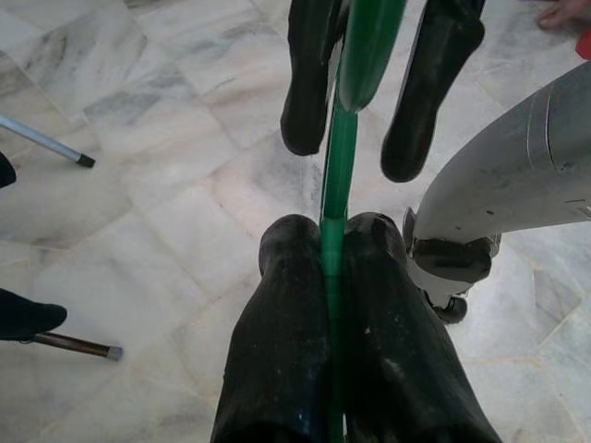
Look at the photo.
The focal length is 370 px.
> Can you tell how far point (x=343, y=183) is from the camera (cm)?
9.5 centimeters
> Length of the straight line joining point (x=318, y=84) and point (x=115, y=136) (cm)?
94.6 centimeters
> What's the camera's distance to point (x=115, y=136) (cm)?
91.5 centimeters
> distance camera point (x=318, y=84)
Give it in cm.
10.8 centimeters
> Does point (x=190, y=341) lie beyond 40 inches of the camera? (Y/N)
N
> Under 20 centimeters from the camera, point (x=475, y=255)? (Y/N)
N
